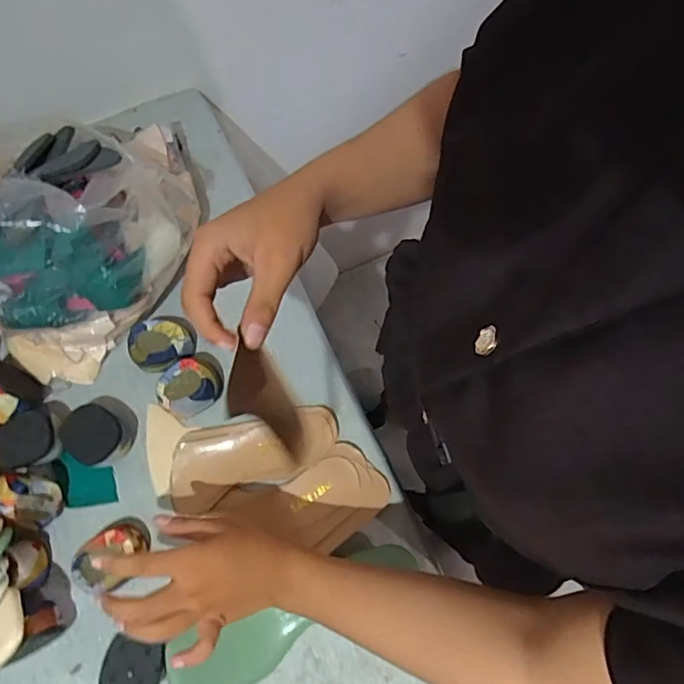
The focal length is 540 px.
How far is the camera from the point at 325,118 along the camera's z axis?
0.855m

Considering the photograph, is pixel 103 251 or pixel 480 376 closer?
pixel 480 376

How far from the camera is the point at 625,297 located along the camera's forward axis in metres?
0.198

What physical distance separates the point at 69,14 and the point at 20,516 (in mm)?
492

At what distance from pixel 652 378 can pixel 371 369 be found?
116.0cm

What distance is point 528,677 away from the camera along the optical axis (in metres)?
0.310

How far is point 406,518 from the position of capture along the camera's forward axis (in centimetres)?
52.8

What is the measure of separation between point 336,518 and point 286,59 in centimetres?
59.0

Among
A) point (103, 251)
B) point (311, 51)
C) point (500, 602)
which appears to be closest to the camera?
point (500, 602)

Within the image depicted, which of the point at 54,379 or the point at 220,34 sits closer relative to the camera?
the point at 54,379

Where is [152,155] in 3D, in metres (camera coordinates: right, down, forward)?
(-0.206, -0.202, 0.591)

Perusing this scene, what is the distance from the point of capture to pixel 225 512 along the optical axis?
0.525 metres

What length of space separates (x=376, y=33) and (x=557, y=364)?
2.175ft

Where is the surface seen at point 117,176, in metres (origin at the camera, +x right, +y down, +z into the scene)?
(-0.206, -0.152, 0.500)

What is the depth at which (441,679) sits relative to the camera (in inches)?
13.46

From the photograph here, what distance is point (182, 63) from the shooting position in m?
0.676

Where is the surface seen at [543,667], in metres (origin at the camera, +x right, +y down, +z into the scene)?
(0.114, 0.185, 0.309)

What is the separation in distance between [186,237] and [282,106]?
34.9 centimetres

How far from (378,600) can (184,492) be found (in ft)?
0.805

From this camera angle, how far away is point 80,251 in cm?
46.8

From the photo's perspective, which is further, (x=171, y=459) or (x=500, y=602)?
(x=171, y=459)

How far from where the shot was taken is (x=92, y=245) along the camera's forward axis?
1.545ft

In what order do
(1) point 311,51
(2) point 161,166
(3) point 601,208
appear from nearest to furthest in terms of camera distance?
(3) point 601,208 → (2) point 161,166 → (1) point 311,51
